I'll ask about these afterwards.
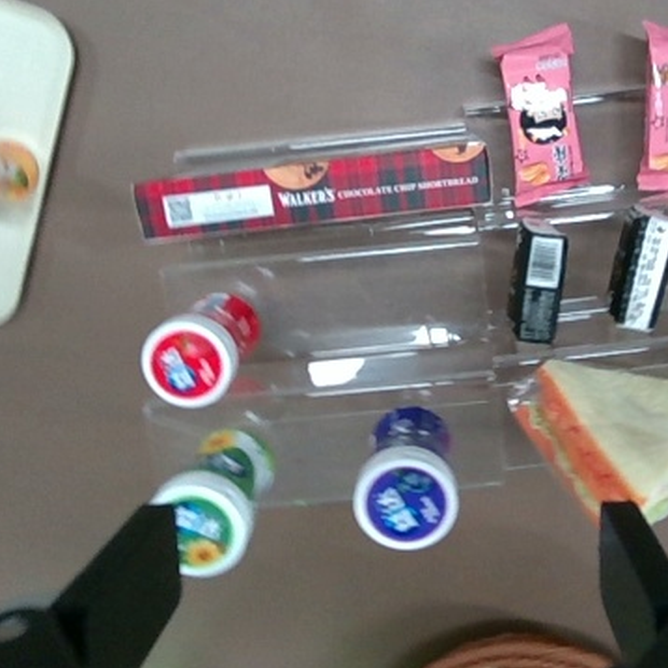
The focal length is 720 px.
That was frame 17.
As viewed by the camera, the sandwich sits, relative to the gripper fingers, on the right.
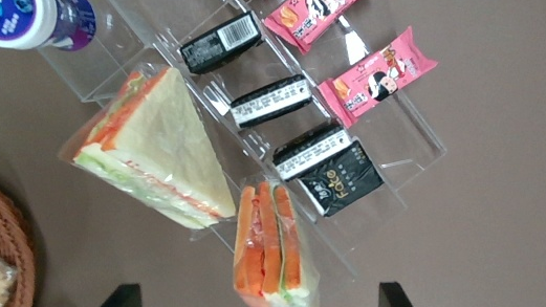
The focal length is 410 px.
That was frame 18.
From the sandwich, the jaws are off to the right as seen in the photo.
